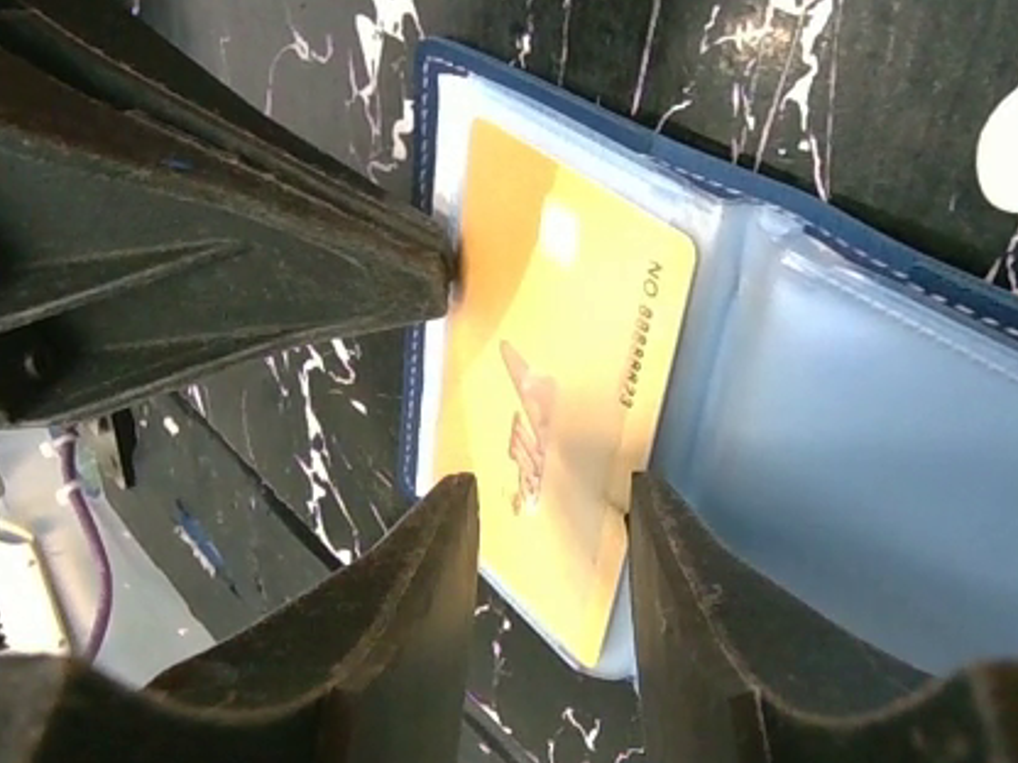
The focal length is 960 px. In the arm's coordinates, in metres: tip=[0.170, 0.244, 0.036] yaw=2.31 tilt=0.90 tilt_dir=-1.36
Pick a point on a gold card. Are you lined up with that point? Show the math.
Gold card: pixel (573, 284)
Going straight down, the gripper lands at: (605, 469)
Gap right in the picture: about -0.009 m
Gap up in the picture: about 0.029 m
Picture right, in the arm's axes = (cos(yaw), sin(yaw)) = (cos(2.31), sin(2.31)) = (-0.674, 0.739)
Picture up, in the arm's axes = (-sin(yaw), cos(yaw)) = (-0.739, -0.674)
Move = gap right * picture right + gap up * picture up = -0.009 * (-0.674, 0.739) + 0.029 * (-0.739, -0.674) = (-0.015, -0.026) m
Target = tip + move = (0.170, 0.244) + (-0.015, -0.026) = (0.155, 0.218) m
Distance to move = sqrt((-0.015)^2 + (-0.026)^2) = 0.030 m
Lined up (within 0.02 m)? 0.030 >= 0.02, so no
